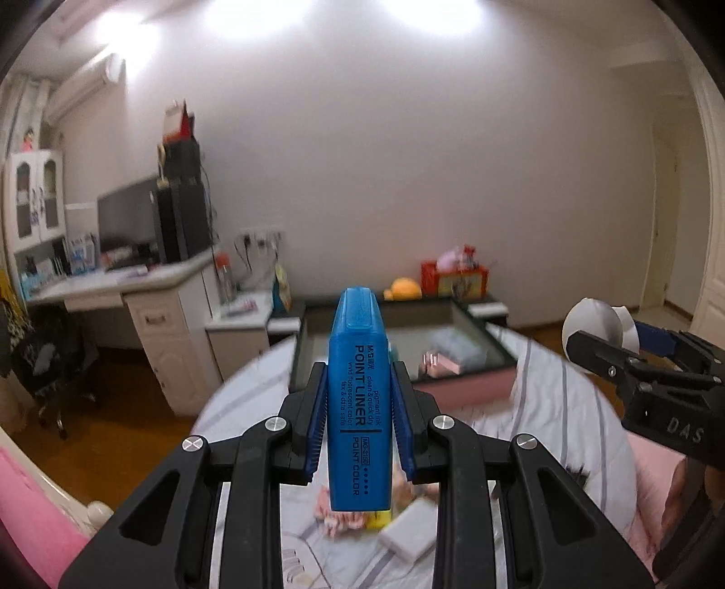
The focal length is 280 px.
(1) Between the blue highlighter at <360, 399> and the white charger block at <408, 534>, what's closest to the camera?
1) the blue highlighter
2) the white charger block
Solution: 1
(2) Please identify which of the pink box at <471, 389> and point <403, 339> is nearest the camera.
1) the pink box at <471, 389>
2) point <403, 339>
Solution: 1
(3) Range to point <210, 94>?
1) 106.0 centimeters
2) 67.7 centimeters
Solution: 1
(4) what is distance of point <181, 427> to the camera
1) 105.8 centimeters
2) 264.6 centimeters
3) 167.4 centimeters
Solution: 1
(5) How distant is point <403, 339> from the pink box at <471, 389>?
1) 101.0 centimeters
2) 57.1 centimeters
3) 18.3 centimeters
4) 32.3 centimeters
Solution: 3
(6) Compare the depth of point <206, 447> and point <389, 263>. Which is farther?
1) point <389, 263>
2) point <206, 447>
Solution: 1
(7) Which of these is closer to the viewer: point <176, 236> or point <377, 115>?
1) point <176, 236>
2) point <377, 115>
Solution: 1
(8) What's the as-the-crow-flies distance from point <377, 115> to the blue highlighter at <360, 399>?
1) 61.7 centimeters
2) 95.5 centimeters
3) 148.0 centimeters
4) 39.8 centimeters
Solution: 3
